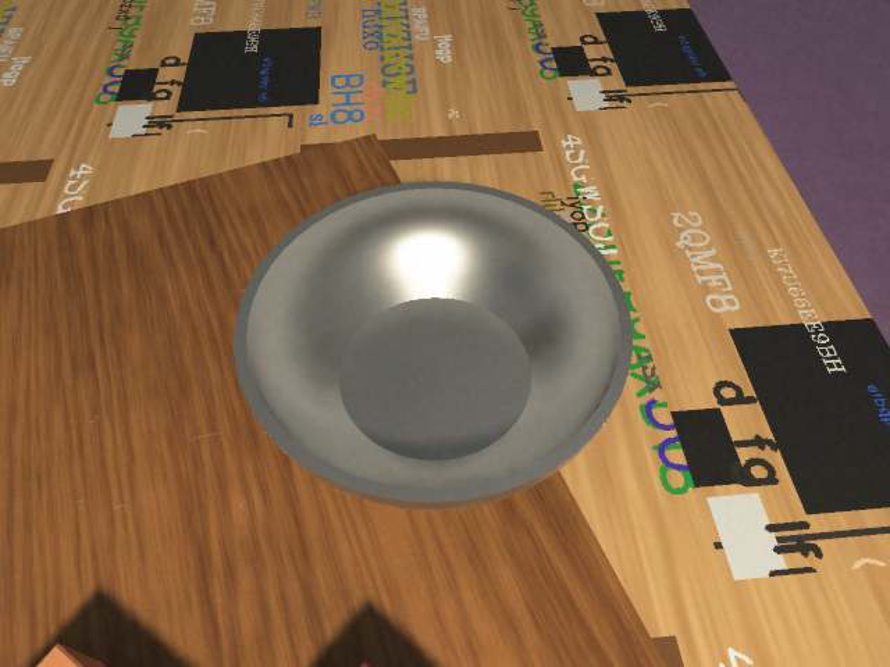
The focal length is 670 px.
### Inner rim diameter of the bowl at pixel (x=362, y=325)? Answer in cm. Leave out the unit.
12.9

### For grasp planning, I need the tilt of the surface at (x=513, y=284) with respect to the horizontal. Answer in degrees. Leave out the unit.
41

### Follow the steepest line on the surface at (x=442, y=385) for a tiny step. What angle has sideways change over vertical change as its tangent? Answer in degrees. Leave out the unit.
90

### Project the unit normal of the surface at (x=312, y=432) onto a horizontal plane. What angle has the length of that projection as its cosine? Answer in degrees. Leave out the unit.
42

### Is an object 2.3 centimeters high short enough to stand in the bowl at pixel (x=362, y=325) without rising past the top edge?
Yep.

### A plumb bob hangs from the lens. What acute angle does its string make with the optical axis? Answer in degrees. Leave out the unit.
36

